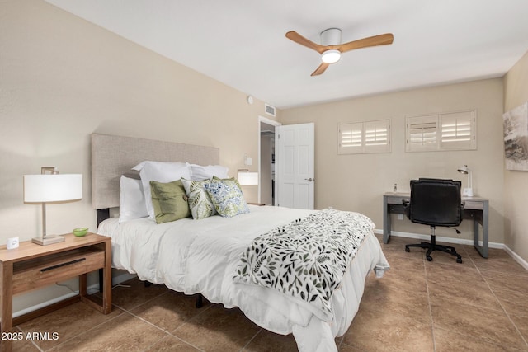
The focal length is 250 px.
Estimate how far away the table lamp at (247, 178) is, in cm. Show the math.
Endpoints: (236, 177), (258, 177)
Actual size ≈ 34.5 cm
Apparent size = 258 - 236 = 22 px
Distance = focal length · actual size / apparent size = 250 · 34.5 / 22 = 392.0 cm
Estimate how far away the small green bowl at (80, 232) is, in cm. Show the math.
Endpoints: (72, 233), (88, 231)
Actual size ≈ 13.4 cm
Apparent size = √((88 - 72)² + (233 - 231)²) = 16 px
Distance = focal length · actual size / apparent size = 250 · 13.4 / 16 = 209.4 cm
